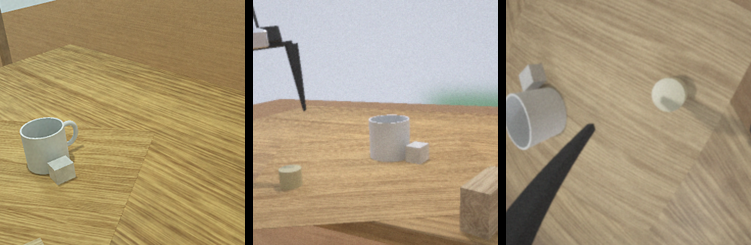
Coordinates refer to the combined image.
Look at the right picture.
<question>With the cylinder seen at 669,94 as zero, what's the depth of the block seen at 532,77? Measure in m.</question>
<answer>0.084 m farther.</answer>
<question>The spot at 683,92 vs the mug seen at 539,116: is the first one nearer the camera? Return a boolean.</question>
<answer>true</answer>
<question>What's the range from the camera to the spot at 563,91? Measure in m.</question>
<answer>0.300 m, roughly.</answer>
<question>what depth is the spot at 537,40 at
Measure in m.</question>
<answer>The spot at 537,40 sits about 0.304 m away.</answer>
